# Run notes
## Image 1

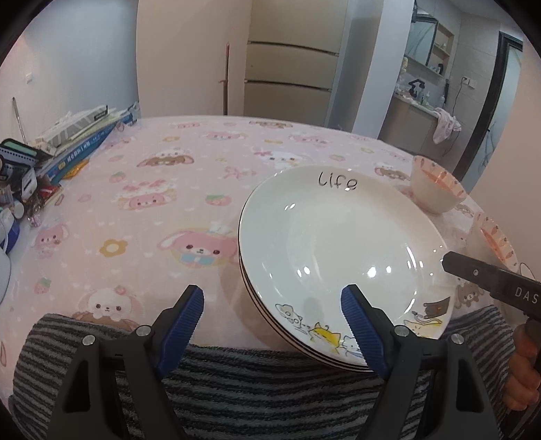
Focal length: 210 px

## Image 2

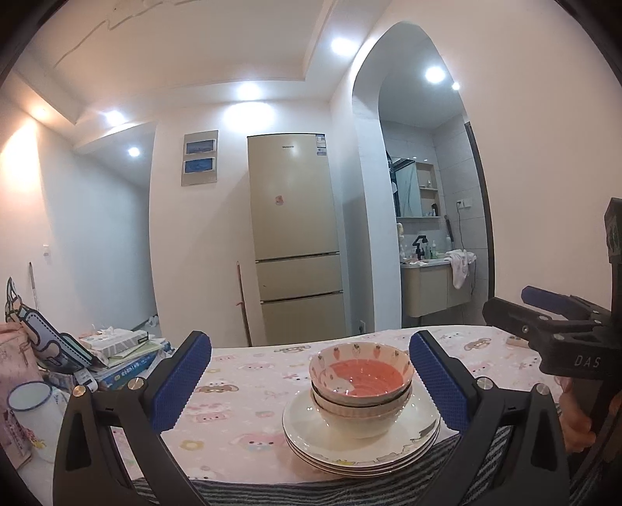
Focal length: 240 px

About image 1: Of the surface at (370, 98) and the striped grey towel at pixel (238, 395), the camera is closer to the striped grey towel at pixel (238, 395).
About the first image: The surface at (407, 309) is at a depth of 13.7 centimetres.
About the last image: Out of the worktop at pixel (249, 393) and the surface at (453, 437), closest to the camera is the surface at (453, 437).
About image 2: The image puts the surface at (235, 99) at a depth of 173.0 centimetres.
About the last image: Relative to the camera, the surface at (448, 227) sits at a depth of 220.1 centimetres.
